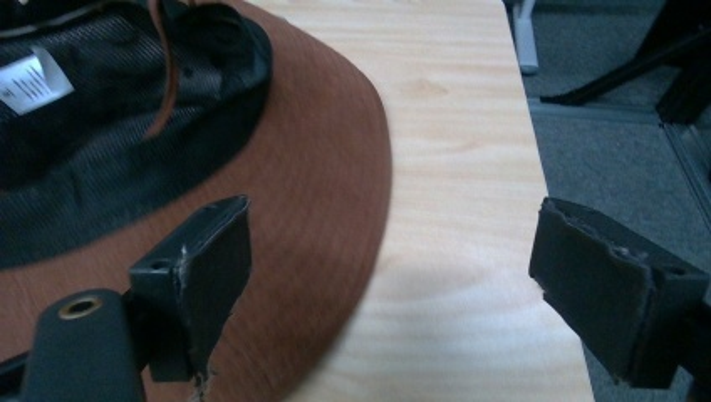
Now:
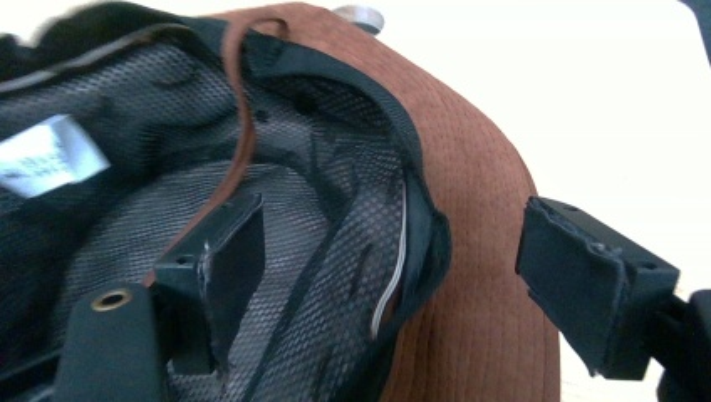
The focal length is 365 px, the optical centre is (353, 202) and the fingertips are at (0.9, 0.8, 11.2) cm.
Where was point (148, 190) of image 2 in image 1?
[108, 127]
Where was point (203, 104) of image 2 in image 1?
[144, 60]
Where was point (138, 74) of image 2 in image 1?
[96, 33]
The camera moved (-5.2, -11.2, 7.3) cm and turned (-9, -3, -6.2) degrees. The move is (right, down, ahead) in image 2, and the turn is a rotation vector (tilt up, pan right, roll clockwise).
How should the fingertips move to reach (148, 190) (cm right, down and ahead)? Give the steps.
Match in image 1: (108, 127)
Lens distortion: small
Corrected for the turn = (108, 127) rotated by (9, 3, 6.2) degrees = (136, 42)
Shift in y = 42 - 190 = -148 px
Pixels from centre = 42 - 202 = -160 px
Depth = (focal length × move down - pixels from centre × move ahead) / shift = (365 × (-11.2) - (-160) × 7.3) / (-148) = (-4088 - (-1168)) / (-148) = -2920 / (-148) = 19.7 cm
Right of the camera = (x - centre x) × depth / focal length = (148 - 353) × 19.7 / 365 = -11.1 cm
Down from the camera = (y - centre y) × depth / focal length = (190 - 202) × 19.7 / 365 = -0.6 cm
From the fingertips = (right, down, depth) - fingertips = (-11.1, -0.6, 19.7) - (0.9, 0.8, 11.2) = (-12.0, -1.4, 8.5) cm
Would the fingertips close on that exact spot? no
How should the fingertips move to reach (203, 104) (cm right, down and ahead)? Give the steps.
Match in image 1: (144, 60)
Lens distortion: small
Corrected for the turn = (144, 60) rotated by (9, 3, 6.2) degrees = (173, -28)
Shift in y = -28 - 104 = -132 px
Pixels from centre = -28 - 202 = -230 px
Depth = (focal length × move down - pixels from centre × move ahead) / shift = (365 × (-11.2) - (-230) × 7.3) / (-132) = (-4088 - (-1679)) / (-132) = -2409 / (-132) = 18.2 cm
Right of the camera = (x - centre x) × depth / focal length = (203 - 353) × 18.2 / 365 = -7.5 cm
Down from the camera = (y - centre y) × depth / focal length = (104 - 202) × 18.2 / 365 = -4.9 cm
From the fingertips = (right, down, depth) - fingertips = (-7.5, -4.9, 18.2) - (0.9, 0.8, 11.2) = (-8.4, -5.7, 7.0) cm
Would the fingertips close on that exact spot? no
